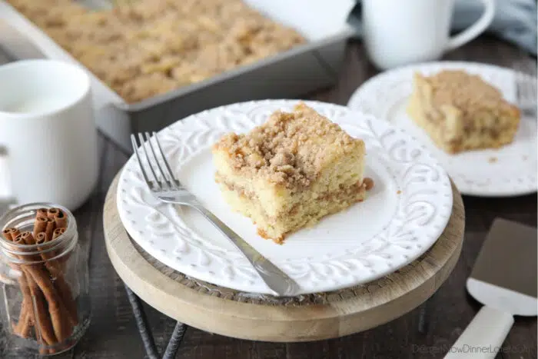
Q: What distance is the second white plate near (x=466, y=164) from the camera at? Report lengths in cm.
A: I'd say 81 centimetres.
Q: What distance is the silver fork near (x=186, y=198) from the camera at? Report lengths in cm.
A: I'd say 64 centimetres.
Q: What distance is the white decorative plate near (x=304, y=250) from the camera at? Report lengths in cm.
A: I'd say 62 centimetres.
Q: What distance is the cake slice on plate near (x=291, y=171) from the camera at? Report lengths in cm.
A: I'd say 63 centimetres.
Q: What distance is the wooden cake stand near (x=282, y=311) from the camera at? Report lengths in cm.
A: I'd say 58 centimetres.
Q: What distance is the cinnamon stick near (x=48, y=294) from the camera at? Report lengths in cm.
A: I'd say 64 centimetres.
